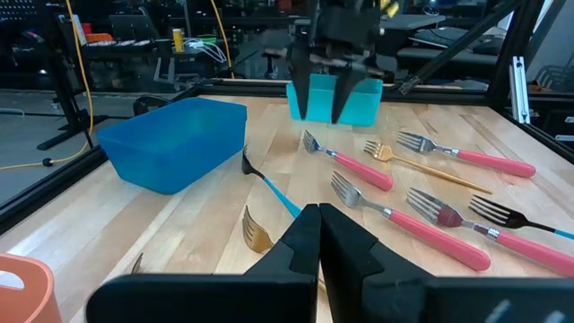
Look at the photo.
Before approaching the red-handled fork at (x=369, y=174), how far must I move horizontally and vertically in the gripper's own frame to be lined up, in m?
The in-plane displacement from the gripper axis to the red-handled fork at (x=369, y=174) amounts to 0.097 metres to the right and 0.090 metres down.
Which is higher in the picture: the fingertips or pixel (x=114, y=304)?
In the picture, the fingertips appear higher than pixel (x=114, y=304).
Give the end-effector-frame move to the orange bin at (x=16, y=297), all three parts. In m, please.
Travel 0.185 metres to the left, 0.088 metres down and 0.047 metres forward.
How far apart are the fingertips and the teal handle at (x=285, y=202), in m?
Something like 0.242 metres.
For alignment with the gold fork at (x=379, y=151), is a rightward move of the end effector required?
Yes.
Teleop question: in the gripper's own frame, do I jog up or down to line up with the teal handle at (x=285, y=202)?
In gripper coordinates, the vertical direction toward the teal handle at (x=285, y=202) is down.
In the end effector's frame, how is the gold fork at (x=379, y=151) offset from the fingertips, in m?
The fingertips will meet the gold fork at (x=379, y=151) after a gripper-frame move of 0.129 metres to the right, 0.079 metres down and 0.337 metres forward.
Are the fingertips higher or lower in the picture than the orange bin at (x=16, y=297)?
In the picture, the fingertips appear higher than the orange bin at (x=16, y=297).
